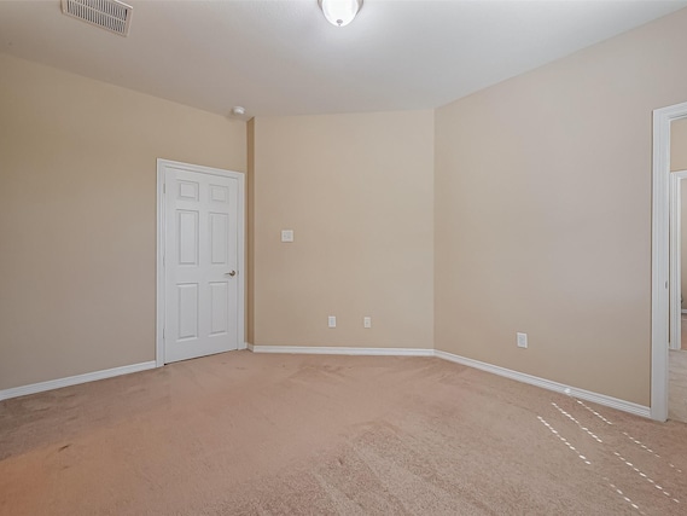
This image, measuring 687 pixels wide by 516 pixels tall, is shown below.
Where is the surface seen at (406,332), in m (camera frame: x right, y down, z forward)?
(0.69, 0.83, 3.64)

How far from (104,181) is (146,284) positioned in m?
1.01

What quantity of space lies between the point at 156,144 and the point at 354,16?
2.33m

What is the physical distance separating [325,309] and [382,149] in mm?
1908

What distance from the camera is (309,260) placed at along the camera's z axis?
3768 mm

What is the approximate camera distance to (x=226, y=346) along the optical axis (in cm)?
380

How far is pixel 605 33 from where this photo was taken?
2310 millimetres

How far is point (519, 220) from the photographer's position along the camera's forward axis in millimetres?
2911

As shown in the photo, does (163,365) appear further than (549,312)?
Yes

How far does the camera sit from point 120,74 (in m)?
2.86

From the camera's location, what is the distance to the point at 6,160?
2.59 m

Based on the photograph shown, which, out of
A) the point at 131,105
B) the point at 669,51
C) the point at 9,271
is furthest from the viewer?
the point at 131,105

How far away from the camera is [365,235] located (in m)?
3.69

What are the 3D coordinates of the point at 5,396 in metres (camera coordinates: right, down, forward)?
(-2.60, 1.07, 2.55)

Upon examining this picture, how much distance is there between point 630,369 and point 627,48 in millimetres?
2239

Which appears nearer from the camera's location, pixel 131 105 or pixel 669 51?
pixel 669 51

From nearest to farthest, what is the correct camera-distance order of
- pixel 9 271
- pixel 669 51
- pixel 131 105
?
1. pixel 669 51
2. pixel 9 271
3. pixel 131 105

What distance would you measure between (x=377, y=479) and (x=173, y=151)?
3413 millimetres

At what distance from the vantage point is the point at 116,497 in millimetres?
1514

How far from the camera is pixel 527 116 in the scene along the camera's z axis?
2.84 metres

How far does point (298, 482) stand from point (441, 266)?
252 cm

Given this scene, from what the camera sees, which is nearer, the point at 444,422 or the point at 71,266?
the point at 444,422

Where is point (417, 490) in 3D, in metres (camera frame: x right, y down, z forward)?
(0.34, 1.08, 1.54)
